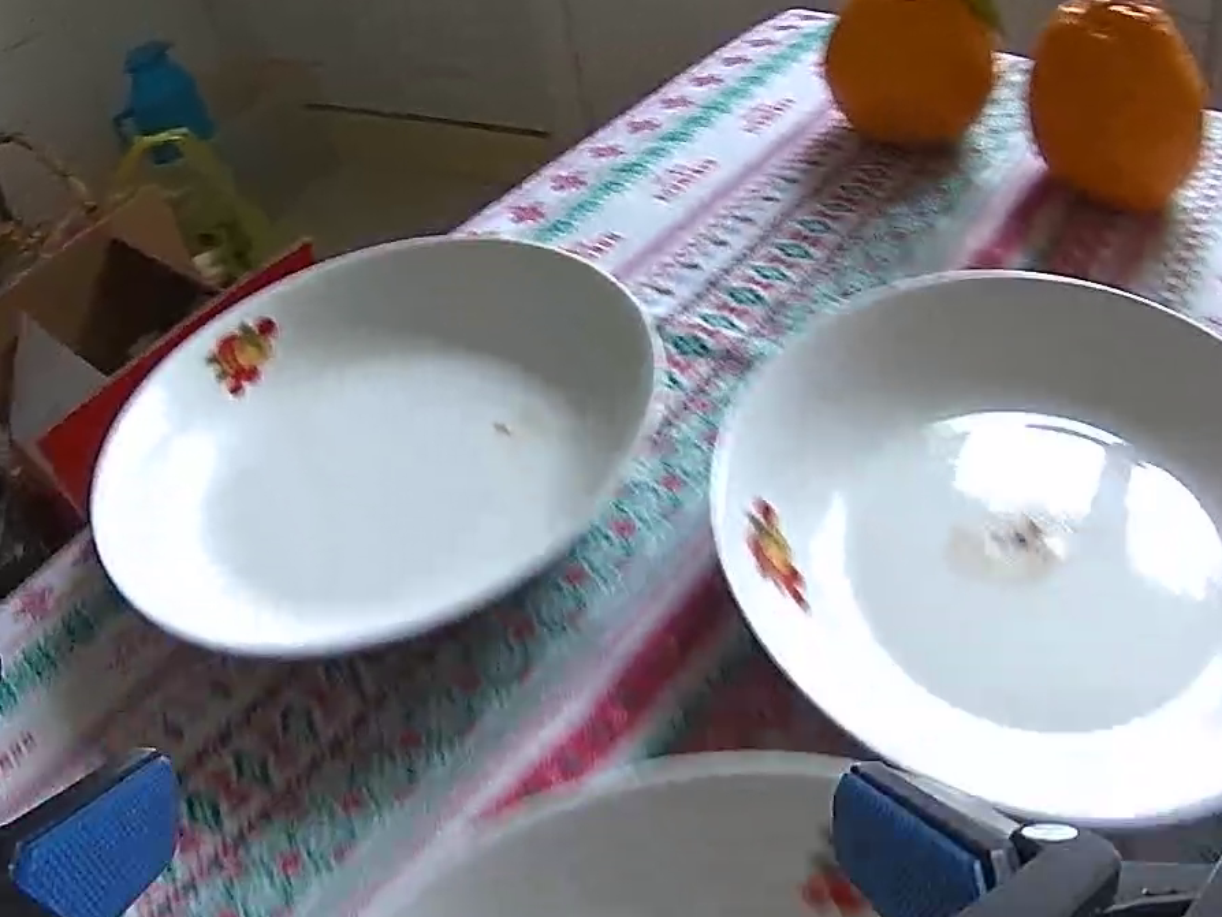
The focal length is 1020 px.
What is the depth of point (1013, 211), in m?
0.364
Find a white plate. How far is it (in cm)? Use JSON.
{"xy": [388, 435], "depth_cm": 34.2}
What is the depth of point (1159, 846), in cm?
19.5
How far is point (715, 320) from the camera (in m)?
0.352
